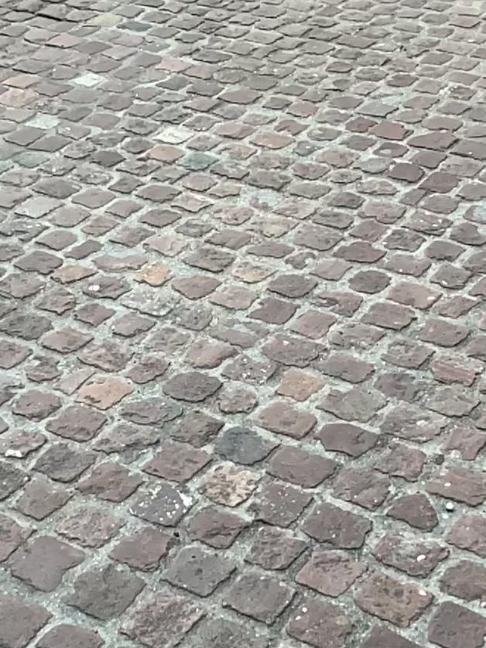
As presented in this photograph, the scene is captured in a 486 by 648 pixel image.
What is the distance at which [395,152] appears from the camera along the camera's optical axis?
3314 millimetres

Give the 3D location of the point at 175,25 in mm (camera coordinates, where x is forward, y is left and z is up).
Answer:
(4265, 231, 1005)

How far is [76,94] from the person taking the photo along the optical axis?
12.2 ft

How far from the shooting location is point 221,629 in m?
1.83

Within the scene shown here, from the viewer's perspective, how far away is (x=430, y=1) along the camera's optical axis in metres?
4.43

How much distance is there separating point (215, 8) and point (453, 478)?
8.81 ft

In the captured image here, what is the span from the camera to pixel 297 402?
2.35 m

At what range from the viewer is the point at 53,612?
1865mm

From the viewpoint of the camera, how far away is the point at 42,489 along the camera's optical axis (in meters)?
2.13

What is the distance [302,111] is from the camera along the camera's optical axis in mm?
3567

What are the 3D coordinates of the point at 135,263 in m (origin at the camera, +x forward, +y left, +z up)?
(2.81, 0.25, 0.14)

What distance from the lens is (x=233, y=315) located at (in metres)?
2.62

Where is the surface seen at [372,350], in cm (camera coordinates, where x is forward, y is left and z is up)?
(251, -26, -5)
